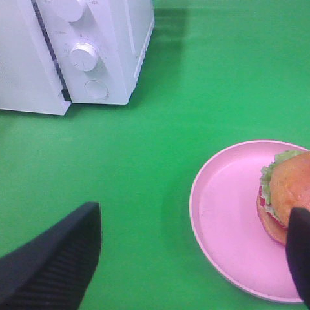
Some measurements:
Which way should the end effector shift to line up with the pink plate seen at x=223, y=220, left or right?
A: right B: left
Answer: A
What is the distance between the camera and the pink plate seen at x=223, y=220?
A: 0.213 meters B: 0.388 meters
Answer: B
